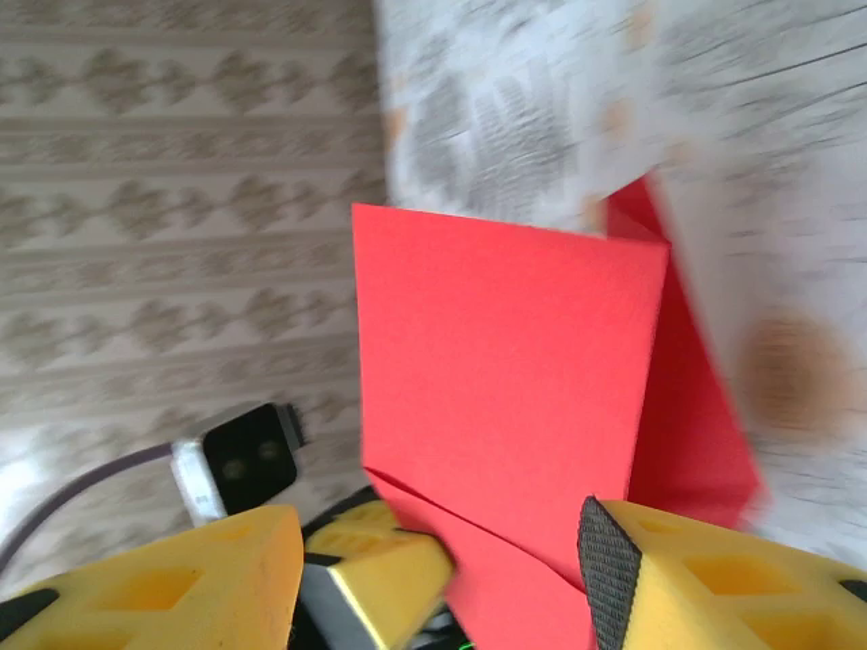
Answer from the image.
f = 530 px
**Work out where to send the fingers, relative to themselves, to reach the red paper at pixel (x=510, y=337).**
0.7 in to the right / 0.4 in up / 2.2 in forward

